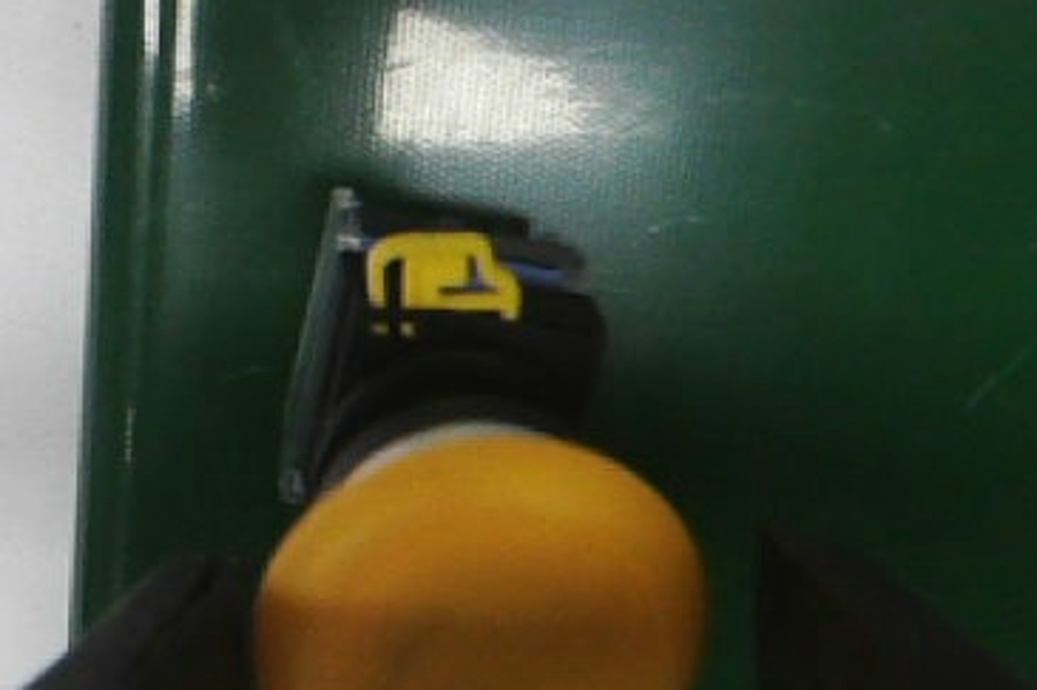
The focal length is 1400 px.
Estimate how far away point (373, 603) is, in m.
0.111
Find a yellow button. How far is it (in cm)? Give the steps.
Location: (484, 611)
Edge pixels: (257, 630), (703, 630)
Apparent size = 703 - 257 = 446 px
Actual size ≈ 3.8 cm
Depth = focal length × actual size / apparent size = 1400 × 3.8 / 446 = 11.9 cm
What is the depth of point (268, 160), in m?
0.182
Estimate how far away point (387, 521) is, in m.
0.112
